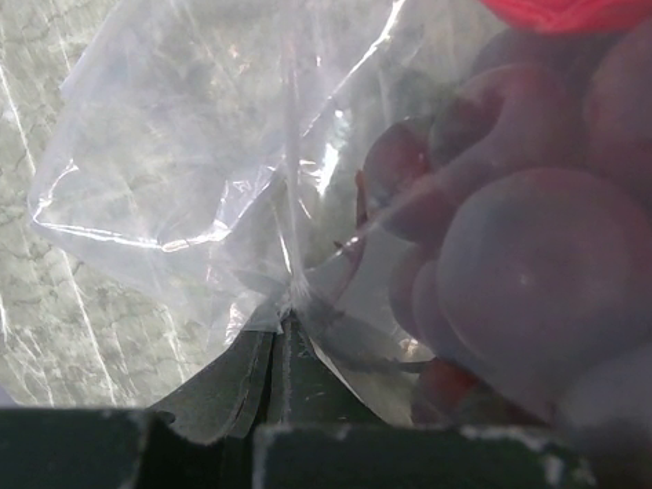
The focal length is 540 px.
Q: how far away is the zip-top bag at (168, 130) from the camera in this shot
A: roughly 12.9 cm
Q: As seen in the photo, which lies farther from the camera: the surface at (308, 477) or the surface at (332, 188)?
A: the surface at (332, 188)
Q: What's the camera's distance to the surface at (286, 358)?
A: roughly 10.5 cm
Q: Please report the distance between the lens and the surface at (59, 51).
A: roughly 12.7 cm
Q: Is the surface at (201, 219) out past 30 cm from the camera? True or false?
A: false
